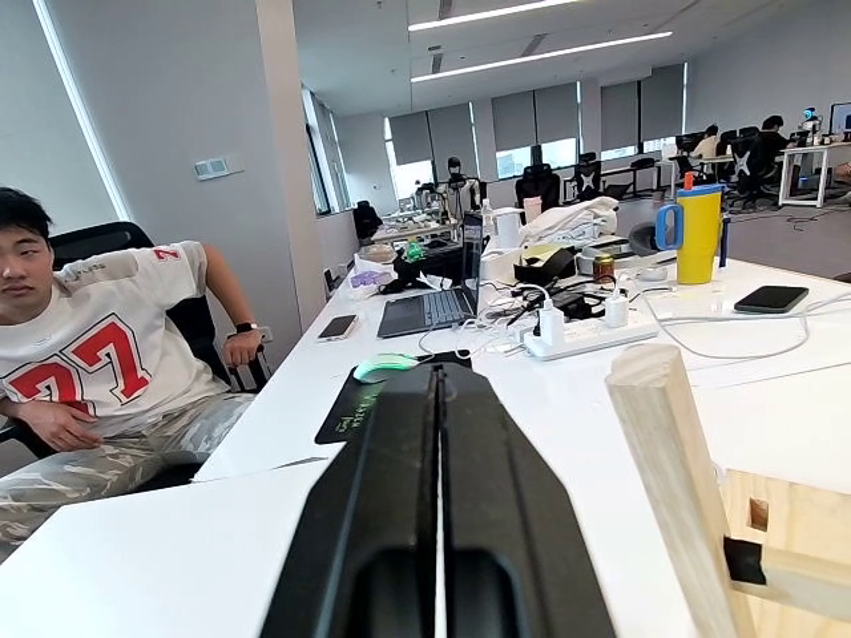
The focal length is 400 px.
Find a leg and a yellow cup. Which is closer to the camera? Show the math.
Leg: pixel (60, 479), depth ≈ 98.5 cm
Yellow cup: pixel (696, 209), depth ≈ 85.7 cm
Depths: 85.7 < 98.5
Closer to the camera: yellow cup
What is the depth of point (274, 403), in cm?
72.6
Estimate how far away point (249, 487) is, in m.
0.505
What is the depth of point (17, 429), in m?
1.038
